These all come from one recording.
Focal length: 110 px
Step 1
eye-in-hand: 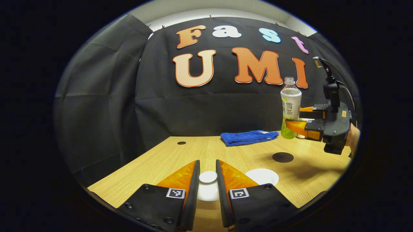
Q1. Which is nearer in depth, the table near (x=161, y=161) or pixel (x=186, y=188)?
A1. Pixel (x=186, y=188) is closer.

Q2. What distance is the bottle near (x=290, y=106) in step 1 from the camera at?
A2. Approximately 20.8 cm.

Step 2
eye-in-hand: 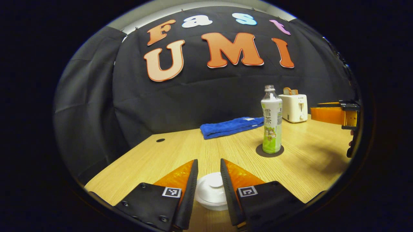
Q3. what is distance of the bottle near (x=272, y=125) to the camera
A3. Roughly 22.3 cm.

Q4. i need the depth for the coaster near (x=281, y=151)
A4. Close to 22.9 cm.

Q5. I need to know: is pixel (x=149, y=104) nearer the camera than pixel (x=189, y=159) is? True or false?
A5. false

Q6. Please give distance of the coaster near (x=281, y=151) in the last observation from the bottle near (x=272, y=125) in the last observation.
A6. I'd say 10.4 cm.

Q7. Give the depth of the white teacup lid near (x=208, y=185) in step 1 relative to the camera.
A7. Maybe 8.8 cm.

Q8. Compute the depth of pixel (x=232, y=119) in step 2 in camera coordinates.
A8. Somewhere near 64.8 cm.

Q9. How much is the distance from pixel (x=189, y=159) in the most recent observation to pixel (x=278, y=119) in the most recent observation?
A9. They're about 29.9 cm apart.

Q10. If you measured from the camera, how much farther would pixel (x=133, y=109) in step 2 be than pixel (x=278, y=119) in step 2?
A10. Pixel (x=133, y=109) in step 2 is farther by 42.2 cm.

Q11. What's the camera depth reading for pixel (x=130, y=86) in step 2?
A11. Approximately 58.8 cm.

